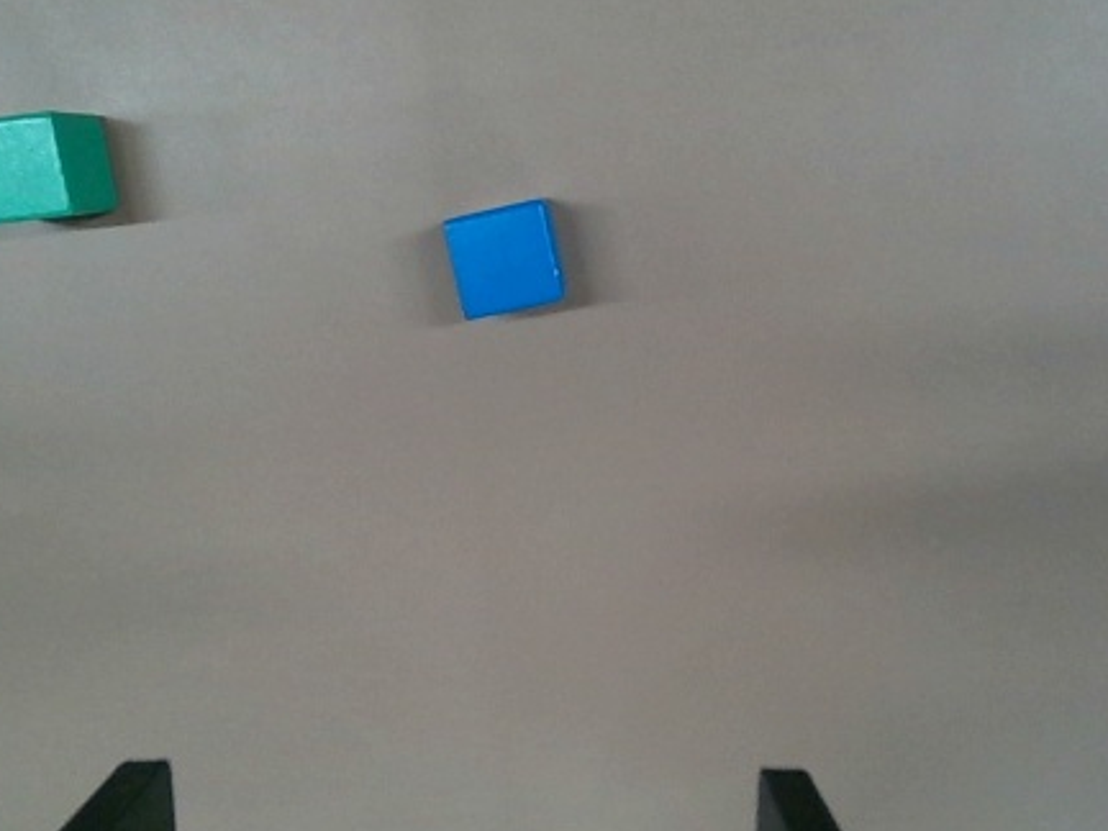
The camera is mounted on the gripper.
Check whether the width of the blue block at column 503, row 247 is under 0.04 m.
No.

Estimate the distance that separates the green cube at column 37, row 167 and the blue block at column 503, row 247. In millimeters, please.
232 mm.

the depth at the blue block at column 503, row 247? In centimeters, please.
48.1 cm.

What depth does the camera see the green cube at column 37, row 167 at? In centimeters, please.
48.2 cm.

